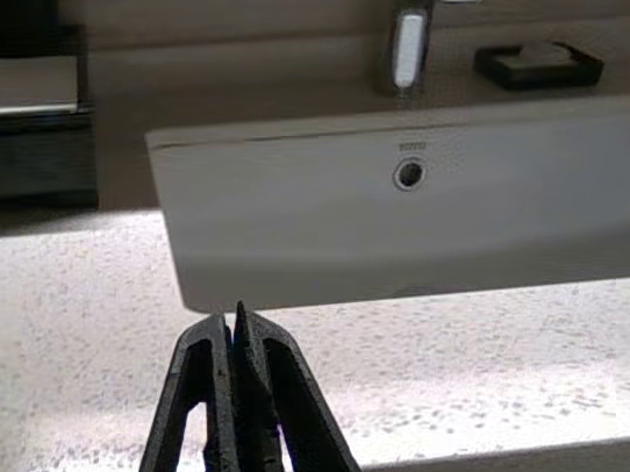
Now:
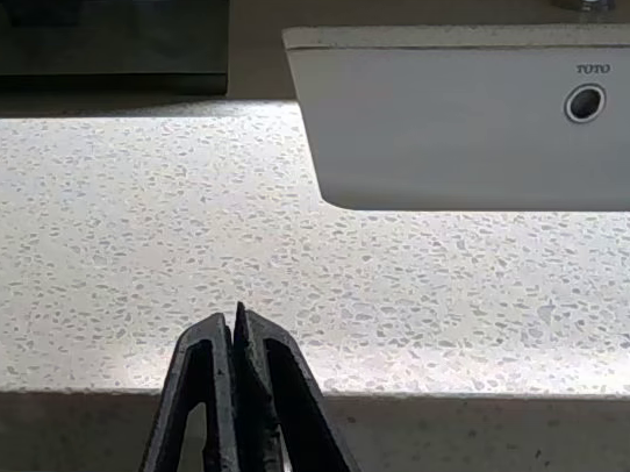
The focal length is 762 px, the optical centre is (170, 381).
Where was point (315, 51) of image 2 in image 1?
[175, 148]
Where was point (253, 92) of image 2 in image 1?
[121, 201]
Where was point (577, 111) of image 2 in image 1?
[404, 180]
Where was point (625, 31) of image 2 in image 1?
[435, 114]
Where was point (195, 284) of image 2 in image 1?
[82, 398]
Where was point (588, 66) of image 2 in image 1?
[408, 144]
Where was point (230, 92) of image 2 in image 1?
[101, 203]
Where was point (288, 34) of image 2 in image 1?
[150, 136]
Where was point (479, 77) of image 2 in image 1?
[318, 160]
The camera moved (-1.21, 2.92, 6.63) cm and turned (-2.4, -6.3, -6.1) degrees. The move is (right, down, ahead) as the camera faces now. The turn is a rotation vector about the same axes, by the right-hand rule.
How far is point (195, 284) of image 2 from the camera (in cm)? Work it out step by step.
Match in image 1: (82, 398)
Lens distortion: small
Without the rotation = (82, 398) rotated by (2.4, 6.3, 6.1) degrees = (166, 361)
Shift in y = 361 - 284 = 77 px
Pixels from centre = 361 - 381 = -20 px
Depth = (focal length × move down - pixels from centre × move ahead) / shift = (762 × 2.92 - (-20) × 6.63) / 77 = (2225.04 - (-132.6)) / 77 = 2357.64 / 77 = 30.6 cm
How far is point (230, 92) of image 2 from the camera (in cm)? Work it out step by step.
Match in image 1: (101, 203)
Lens distortion: small
Without the rotation = (101, 203) rotated by (2.4, 6.3, 6.1) degrees = (206, 168)
Shift in y = 168 - 92 = 76 px
Pixels from centre = 168 - 381 = -213 px
Depth = (focal length × move down - pixels from centre × move ahead) / shift = (762 × 2.92 - (-213) × 6.63) / 76 = (2225.04 - (-1412.19)) / 76 = 3637.23 / 76 = 47.9 cm
